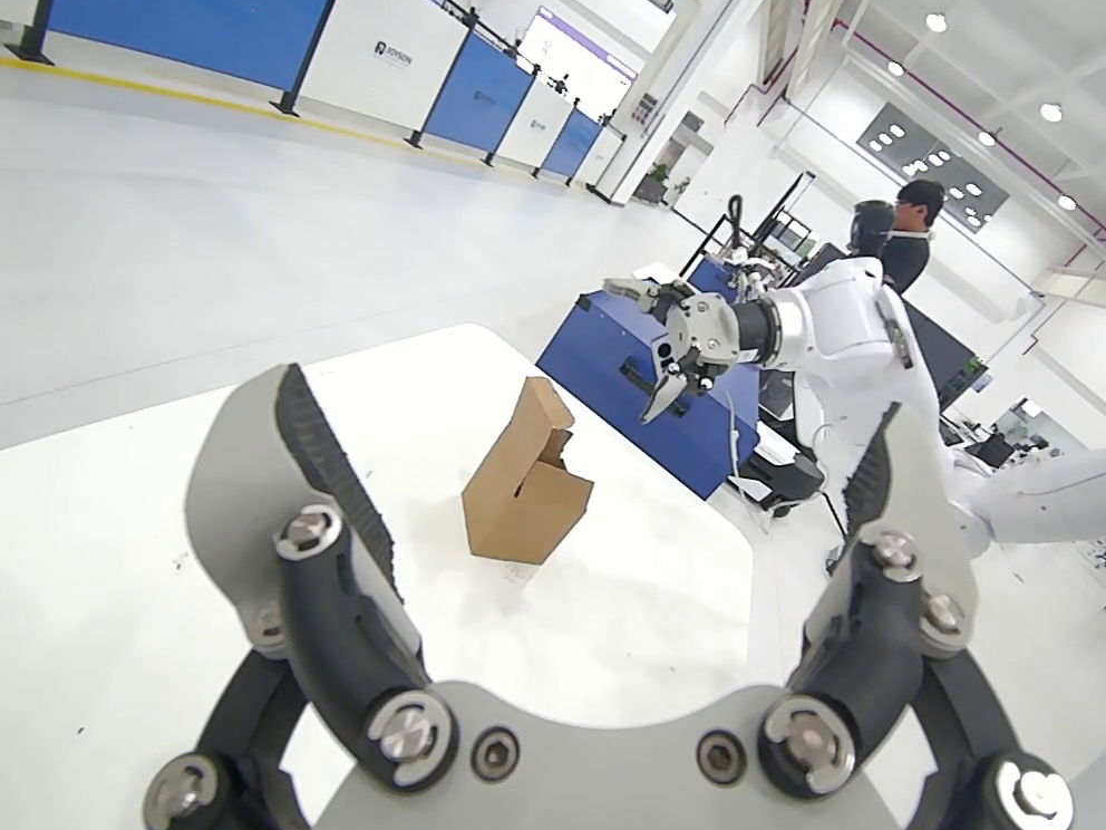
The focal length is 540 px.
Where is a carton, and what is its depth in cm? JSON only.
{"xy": [524, 485], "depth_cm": 46.8}
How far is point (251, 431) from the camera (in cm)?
8.5
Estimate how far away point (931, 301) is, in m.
6.46
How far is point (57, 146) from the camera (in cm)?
170.4
